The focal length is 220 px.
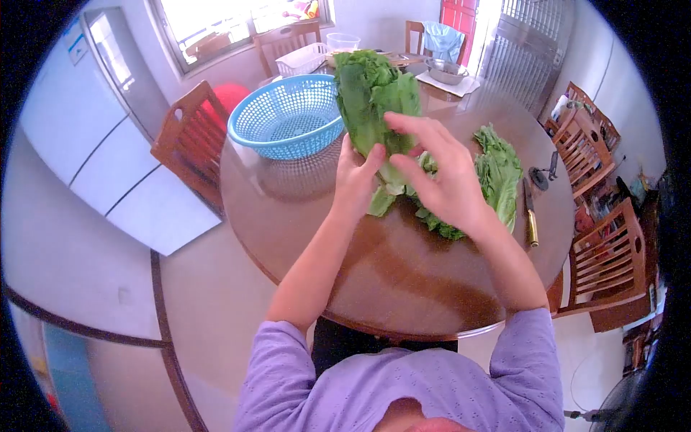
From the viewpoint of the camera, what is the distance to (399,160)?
0.213m

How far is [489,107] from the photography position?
1.883 metres

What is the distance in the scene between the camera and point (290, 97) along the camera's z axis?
0.568 m

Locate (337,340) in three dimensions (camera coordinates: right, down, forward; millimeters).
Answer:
(0, 290, 526)

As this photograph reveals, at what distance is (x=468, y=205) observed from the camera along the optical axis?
191mm

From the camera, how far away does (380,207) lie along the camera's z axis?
1.383ft

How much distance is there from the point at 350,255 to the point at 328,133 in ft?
0.855

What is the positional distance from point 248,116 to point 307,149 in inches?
9.30

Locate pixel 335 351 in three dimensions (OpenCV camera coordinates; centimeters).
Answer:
(-0.5, 32.1, 51.8)

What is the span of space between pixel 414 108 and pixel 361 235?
25.6 cm

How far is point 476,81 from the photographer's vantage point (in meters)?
0.667

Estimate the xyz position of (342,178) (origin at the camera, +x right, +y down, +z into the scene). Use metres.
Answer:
(0.007, -0.071, 0.299)

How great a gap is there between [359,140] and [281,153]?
235 millimetres

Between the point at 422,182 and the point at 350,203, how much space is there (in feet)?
0.388

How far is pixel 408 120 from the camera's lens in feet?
0.611

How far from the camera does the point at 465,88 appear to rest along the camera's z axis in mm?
632

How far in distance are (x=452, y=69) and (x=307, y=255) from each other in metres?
0.938

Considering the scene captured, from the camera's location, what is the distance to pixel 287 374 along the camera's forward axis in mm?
232
